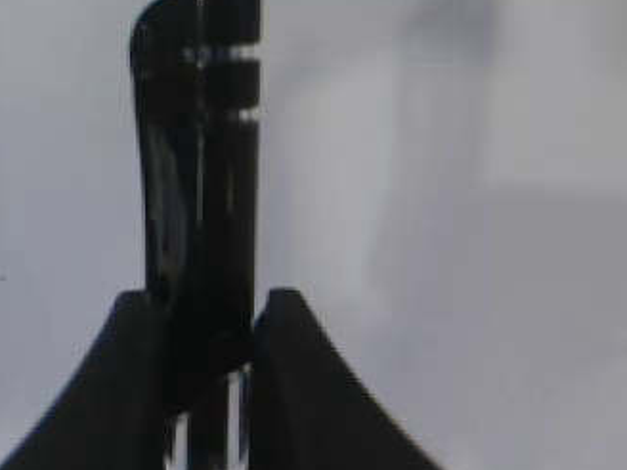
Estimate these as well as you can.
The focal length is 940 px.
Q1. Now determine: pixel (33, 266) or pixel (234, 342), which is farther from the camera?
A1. pixel (33, 266)

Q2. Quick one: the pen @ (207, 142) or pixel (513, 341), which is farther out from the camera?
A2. pixel (513, 341)

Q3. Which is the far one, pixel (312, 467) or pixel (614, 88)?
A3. pixel (614, 88)

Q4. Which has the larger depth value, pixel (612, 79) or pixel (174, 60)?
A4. pixel (612, 79)

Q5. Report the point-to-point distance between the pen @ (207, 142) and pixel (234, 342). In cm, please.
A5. 2.5 cm

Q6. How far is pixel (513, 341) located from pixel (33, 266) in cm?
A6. 9.9 cm

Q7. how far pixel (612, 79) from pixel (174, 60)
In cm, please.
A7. 12.4 cm

